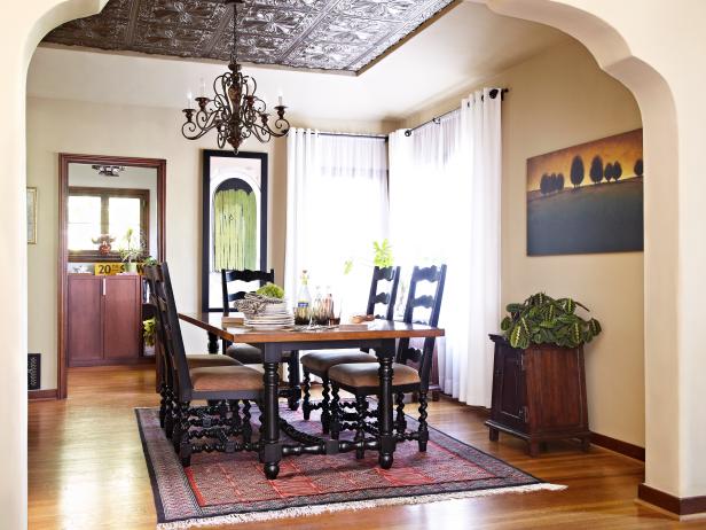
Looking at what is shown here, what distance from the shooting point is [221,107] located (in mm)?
4746

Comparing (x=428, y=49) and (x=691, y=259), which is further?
(x=428, y=49)

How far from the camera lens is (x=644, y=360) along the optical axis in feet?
13.0

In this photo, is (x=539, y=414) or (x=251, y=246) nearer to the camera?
(x=539, y=414)

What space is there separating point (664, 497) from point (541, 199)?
7.60 ft

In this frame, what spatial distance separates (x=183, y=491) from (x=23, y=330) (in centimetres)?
138

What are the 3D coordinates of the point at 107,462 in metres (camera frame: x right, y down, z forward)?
(-1.36, 1.10, 4.30)

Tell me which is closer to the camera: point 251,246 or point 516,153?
point 516,153

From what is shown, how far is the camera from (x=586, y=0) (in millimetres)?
3395

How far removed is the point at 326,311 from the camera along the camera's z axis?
4.32 metres

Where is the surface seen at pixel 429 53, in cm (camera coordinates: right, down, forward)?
(53, -147, 541)

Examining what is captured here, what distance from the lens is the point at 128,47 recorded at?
5391 mm

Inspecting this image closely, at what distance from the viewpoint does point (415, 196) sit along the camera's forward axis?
7051 millimetres

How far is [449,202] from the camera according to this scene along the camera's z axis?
21.1 ft

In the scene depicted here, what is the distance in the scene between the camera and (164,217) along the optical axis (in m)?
7.16

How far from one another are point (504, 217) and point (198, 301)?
3.04 m

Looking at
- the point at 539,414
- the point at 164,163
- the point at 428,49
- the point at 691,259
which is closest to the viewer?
the point at 691,259

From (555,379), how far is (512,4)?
225cm

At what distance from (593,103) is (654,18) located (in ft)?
4.16

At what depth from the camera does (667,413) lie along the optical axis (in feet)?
11.5

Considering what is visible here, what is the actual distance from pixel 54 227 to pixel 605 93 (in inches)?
180

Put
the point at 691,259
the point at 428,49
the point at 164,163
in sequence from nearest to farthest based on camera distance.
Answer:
the point at 691,259 < the point at 428,49 < the point at 164,163

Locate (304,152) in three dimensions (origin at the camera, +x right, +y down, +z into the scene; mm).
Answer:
(-463, -1074, 7375)
